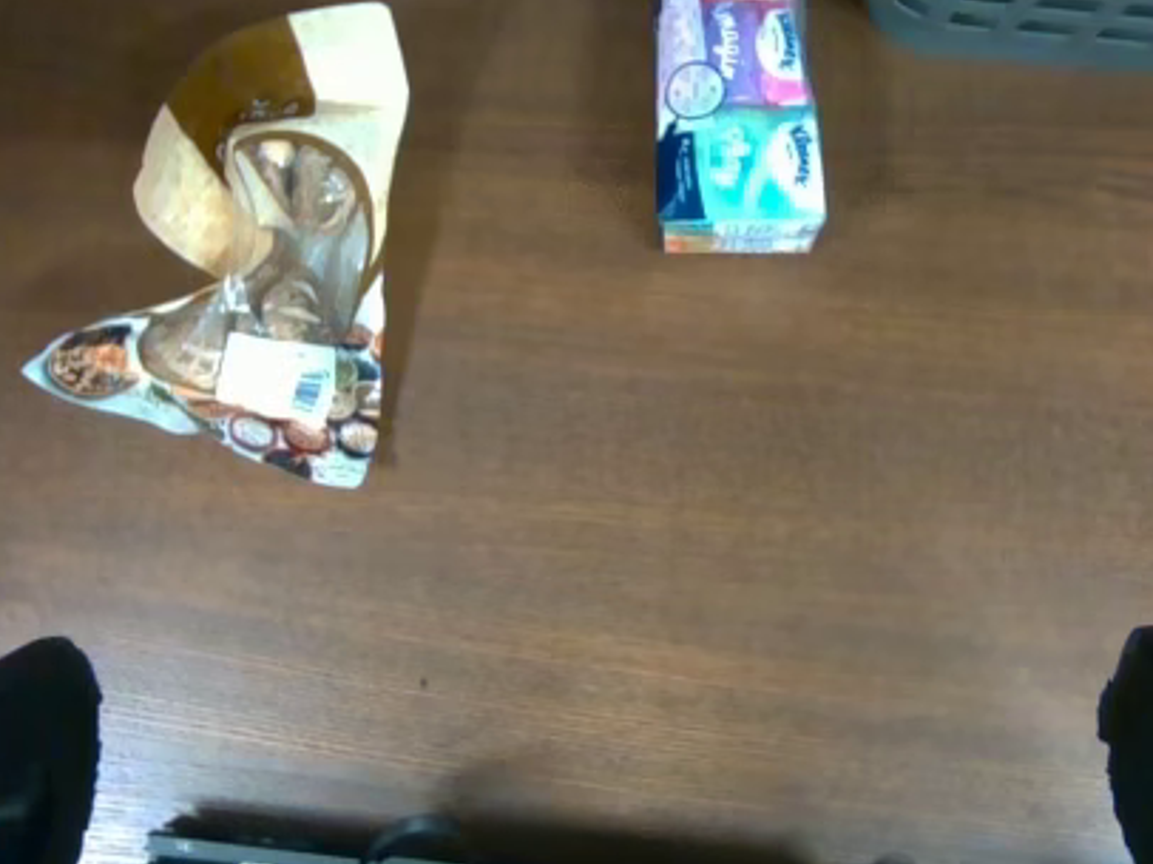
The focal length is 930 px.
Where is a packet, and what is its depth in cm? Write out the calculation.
Position in the image: (239, 365)
Edges: (192, 432), (332, 6)
Apparent size = √((332 - 192)² + (432 - 6)²) = 448 px
Actual size ≈ 19.8 cm
Depth = focal length · actual size / apparent size = 930 · 19.8 / 448 = 41.1 cm
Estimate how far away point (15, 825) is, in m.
0.085
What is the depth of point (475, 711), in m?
0.411
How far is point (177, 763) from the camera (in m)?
0.411
